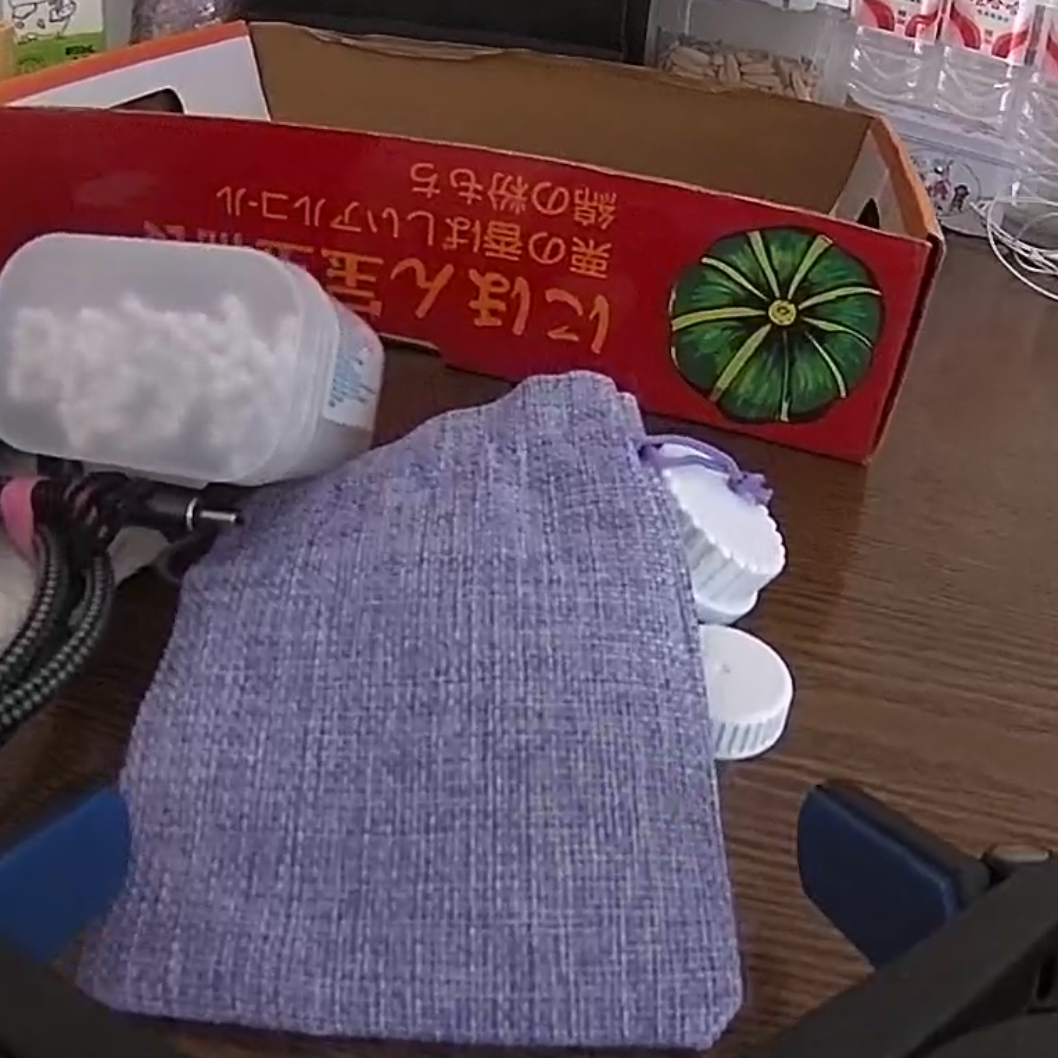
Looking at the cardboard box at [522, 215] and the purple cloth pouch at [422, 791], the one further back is the cardboard box.
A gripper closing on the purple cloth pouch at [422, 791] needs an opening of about 9.4 centimetres.
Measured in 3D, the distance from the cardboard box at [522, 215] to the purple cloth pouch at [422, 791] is 17.8 centimetres.
